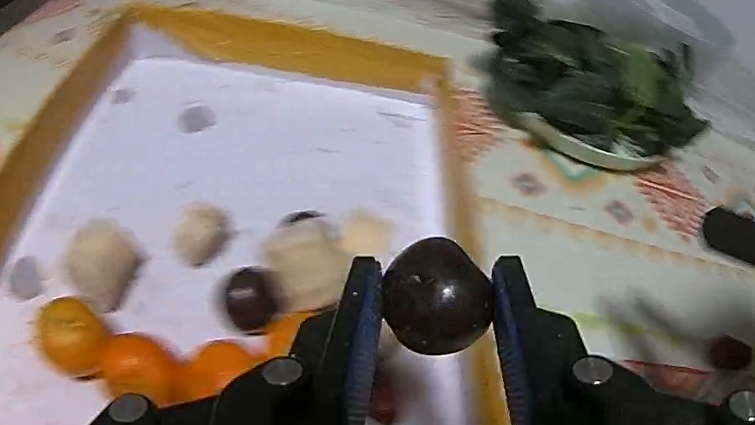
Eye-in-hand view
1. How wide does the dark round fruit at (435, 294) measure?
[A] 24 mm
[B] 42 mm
A
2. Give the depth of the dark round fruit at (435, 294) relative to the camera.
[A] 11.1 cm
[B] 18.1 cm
A
